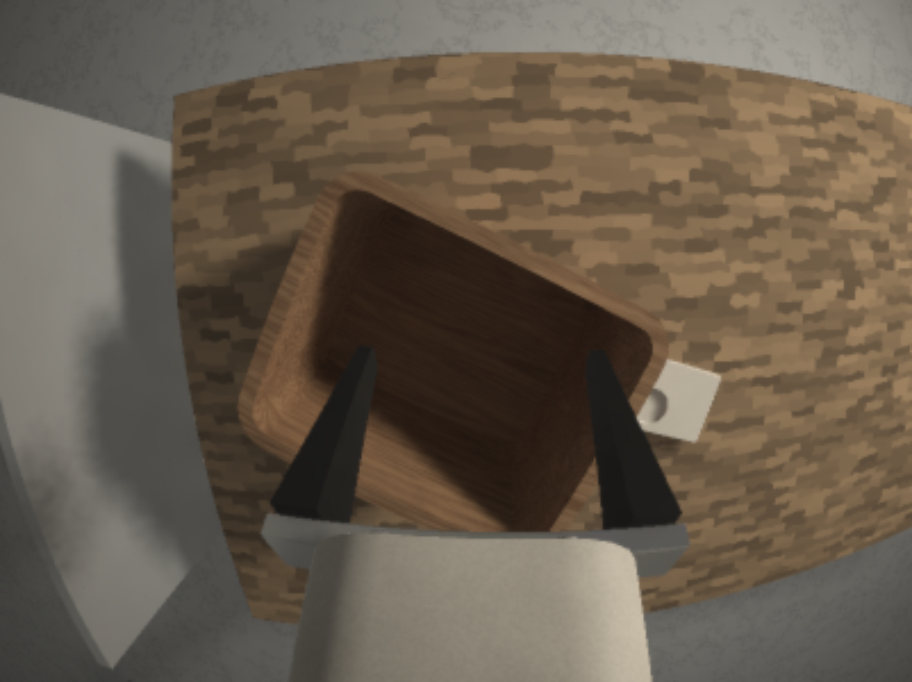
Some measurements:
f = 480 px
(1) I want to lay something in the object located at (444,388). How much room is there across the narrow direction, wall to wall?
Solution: 12.5 centimeters.
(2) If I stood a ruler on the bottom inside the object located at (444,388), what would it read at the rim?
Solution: 13.4 centimeters.
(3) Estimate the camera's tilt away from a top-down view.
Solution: 12°.
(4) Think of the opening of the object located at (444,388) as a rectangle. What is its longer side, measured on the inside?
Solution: 15.8 centimeters.
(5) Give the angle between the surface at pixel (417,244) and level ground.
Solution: 0°.
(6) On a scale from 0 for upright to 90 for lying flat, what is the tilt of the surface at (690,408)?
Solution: 90°.
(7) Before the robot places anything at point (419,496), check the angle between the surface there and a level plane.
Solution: 89°.
